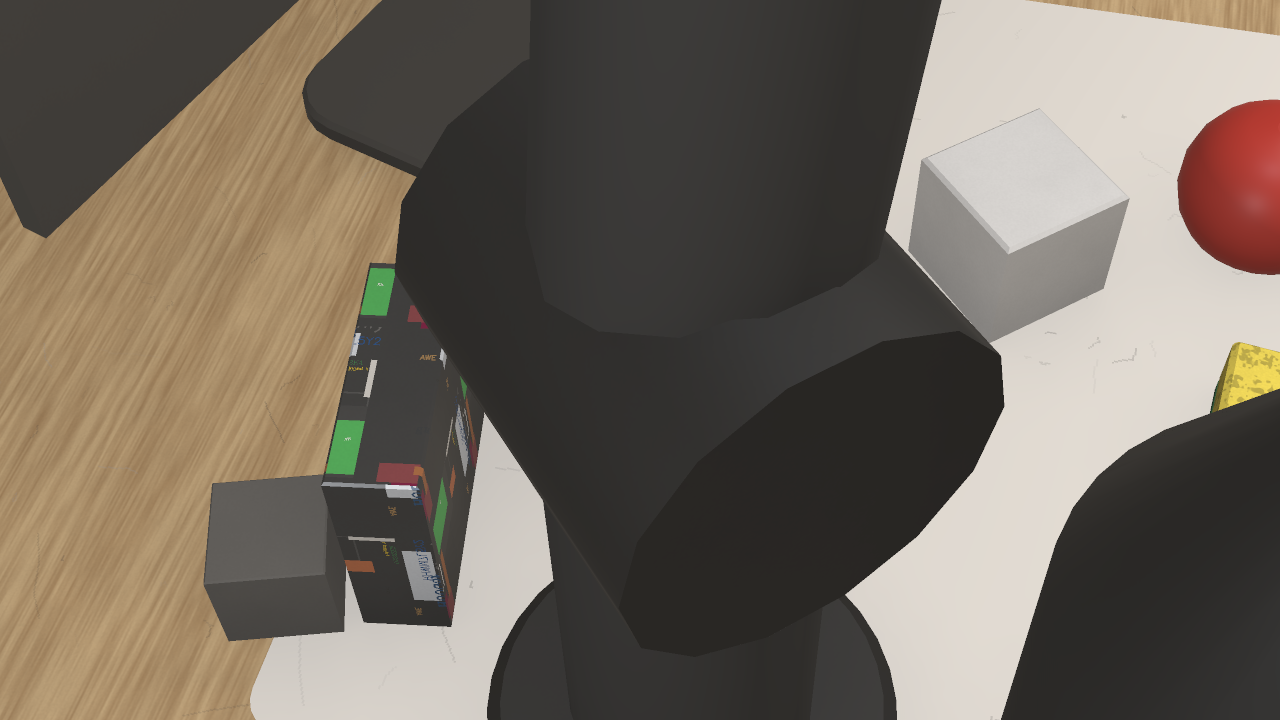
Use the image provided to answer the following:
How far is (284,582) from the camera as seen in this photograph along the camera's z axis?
503mm

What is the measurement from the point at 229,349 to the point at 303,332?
26 mm

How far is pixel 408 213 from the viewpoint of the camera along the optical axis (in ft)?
1.13

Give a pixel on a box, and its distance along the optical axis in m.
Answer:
[401, 462], 0.472 m

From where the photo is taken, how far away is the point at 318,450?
573mm

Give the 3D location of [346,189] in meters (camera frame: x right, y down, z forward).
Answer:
(-0.110, -0.064, 0.645)

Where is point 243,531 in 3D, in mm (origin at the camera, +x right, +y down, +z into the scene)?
(-117, 51, 510)

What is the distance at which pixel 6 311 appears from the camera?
2.012ft

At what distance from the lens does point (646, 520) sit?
11.57 inches

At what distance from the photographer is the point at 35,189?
429 mm

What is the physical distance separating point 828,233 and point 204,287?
1.250 feet

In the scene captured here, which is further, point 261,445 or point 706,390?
point 261,445

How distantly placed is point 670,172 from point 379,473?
0.22 metres

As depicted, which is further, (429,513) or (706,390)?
(429,513)

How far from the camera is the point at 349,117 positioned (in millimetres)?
652

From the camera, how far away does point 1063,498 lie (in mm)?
551

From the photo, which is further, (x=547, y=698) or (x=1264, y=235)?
(x=1264, y=235)

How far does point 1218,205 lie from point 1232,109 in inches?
1.50
